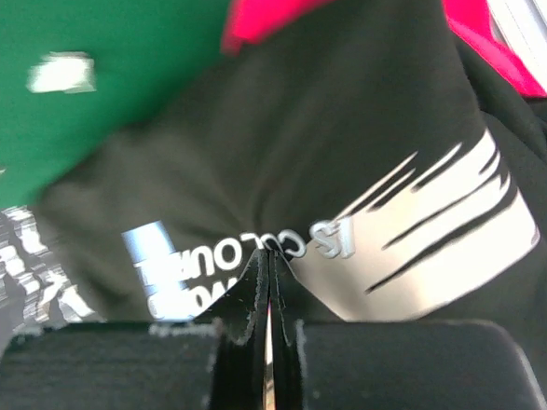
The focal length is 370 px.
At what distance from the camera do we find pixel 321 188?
0.489ft

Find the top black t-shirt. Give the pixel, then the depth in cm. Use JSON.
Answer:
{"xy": [344, 152], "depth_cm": 14.8}

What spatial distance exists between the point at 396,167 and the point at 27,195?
0.781 feet

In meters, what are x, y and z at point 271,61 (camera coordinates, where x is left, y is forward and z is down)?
(0.001, 0.163, -0.063)

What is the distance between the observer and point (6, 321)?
14.18 inches

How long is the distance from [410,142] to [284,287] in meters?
0.080

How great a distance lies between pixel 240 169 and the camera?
0.533 ft

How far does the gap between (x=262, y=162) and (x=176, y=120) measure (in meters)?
0.048

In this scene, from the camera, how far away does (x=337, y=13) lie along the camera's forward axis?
0.508ft

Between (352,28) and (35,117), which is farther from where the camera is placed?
(35,117)

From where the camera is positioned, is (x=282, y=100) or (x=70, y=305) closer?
(x=282, y=100)

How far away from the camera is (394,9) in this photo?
0.150m

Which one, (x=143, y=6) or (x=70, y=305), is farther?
(x=70, y=305)

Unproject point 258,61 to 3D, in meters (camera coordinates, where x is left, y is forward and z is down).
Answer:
(0.007, 0.164, -0.064)

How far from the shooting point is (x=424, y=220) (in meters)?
0.139

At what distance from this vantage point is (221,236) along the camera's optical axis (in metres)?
0.167

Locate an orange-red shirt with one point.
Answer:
[278,7]

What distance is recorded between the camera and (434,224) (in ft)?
0.454

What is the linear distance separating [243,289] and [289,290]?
13mm
